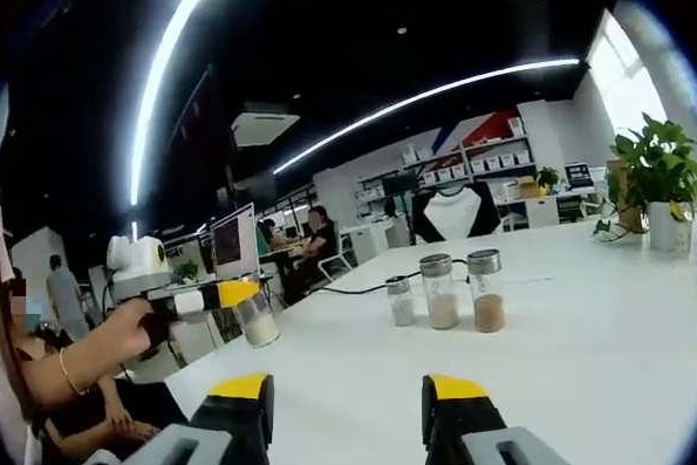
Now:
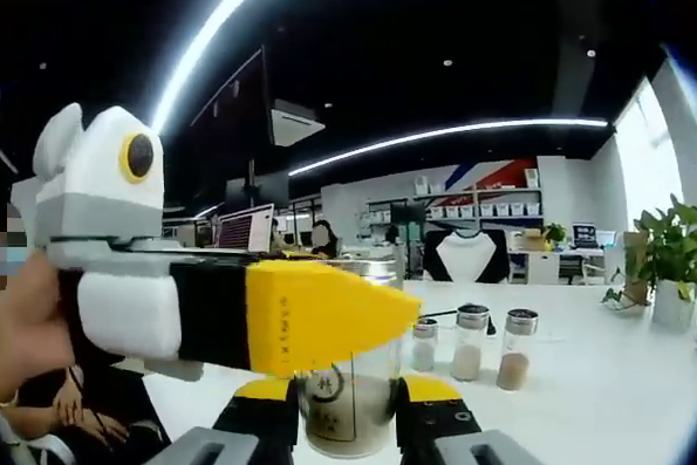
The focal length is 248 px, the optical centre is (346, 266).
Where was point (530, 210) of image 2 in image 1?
[520, 159]
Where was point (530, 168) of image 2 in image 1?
[512, 117]
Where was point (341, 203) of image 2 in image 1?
[335, 187]
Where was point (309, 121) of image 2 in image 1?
[282, 115]
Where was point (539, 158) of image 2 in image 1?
[520, 106]
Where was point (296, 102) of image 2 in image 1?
[265, 101]
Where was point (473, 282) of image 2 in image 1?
[465, 238]
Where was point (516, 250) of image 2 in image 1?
[511, 200]
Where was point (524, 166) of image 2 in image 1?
[506, 117]
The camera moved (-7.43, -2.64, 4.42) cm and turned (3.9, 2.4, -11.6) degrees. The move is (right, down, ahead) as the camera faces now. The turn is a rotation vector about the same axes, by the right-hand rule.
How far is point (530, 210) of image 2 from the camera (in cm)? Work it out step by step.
In image 1: (520, 159)
Lens distortion: too large to triangulate
Depth by eye ~ 367.6 cm
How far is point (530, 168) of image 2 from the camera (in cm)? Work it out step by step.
In image 1: (512, 117)
Lens distortion: too large to triangulate
Depth by eye ~ 366.7 cm
